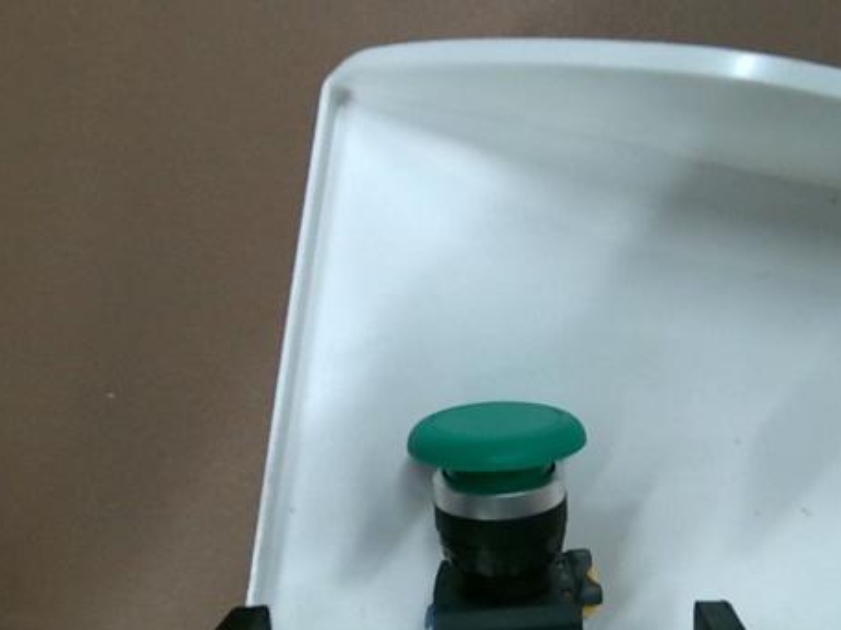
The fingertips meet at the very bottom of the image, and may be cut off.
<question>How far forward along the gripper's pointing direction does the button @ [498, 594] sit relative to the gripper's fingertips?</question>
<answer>~30 mm.</answer>
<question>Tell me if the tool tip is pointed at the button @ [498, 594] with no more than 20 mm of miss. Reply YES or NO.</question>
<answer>YES.</answer>
